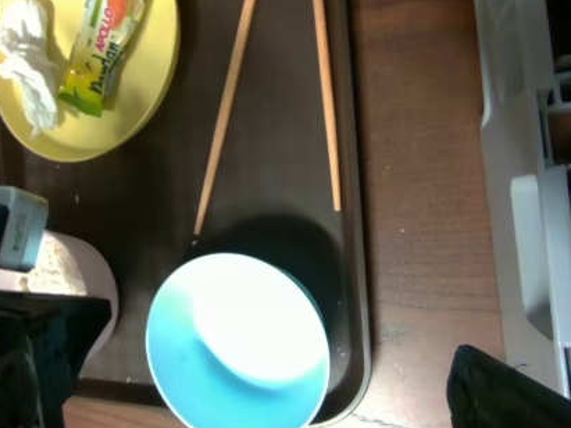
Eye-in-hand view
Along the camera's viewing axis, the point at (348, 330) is 29 centimeters out.
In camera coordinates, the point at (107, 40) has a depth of 33 centimeters.
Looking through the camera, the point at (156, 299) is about 28 centimeters away.
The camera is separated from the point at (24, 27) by 34 centimeters.
